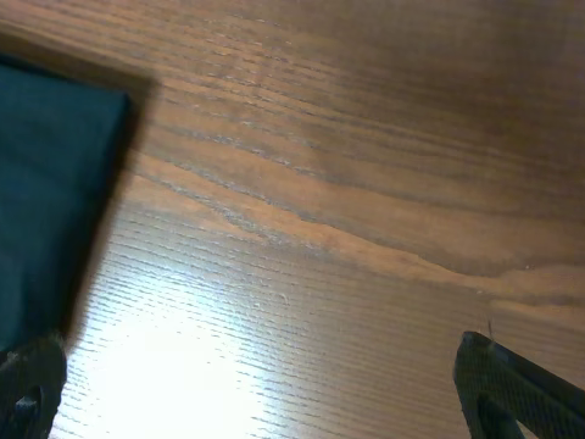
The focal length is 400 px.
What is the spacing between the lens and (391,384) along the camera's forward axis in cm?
24.7

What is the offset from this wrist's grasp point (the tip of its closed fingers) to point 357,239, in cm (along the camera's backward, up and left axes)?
(-14.8, 2.2, -4.7)

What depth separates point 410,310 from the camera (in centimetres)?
24.5

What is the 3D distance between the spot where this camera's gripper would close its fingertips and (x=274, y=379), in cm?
16.6

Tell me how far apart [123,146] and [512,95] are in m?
0.234

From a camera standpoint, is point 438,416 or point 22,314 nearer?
point 22,314

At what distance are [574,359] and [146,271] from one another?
26.2 centimetres

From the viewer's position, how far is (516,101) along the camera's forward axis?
0.238 metres

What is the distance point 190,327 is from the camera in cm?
24.5

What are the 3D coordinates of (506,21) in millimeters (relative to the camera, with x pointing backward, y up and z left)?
(-236, 114, -122)

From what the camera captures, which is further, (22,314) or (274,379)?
(274,379)

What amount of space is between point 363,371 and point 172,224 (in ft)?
0.487

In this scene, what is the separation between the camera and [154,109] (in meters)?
0.238

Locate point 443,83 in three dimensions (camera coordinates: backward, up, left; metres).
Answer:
(-0.238, 0.079, -0.087)

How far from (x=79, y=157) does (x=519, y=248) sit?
0.855ft

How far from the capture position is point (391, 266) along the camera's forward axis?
0.798ft

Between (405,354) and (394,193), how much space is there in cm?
9.8

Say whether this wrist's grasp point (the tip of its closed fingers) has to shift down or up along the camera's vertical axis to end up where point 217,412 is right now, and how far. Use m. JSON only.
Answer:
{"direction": "down", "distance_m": 0.089}

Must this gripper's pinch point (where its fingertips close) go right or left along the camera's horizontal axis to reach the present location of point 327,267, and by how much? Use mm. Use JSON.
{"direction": "right", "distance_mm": 29}

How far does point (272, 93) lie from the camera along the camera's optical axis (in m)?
0.238

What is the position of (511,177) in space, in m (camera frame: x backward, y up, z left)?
(-0.241, 0.025, -0.127)

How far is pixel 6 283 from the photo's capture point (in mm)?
204

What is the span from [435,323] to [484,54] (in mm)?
160

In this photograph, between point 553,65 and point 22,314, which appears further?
point 553,65

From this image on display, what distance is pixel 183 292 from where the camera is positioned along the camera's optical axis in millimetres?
244
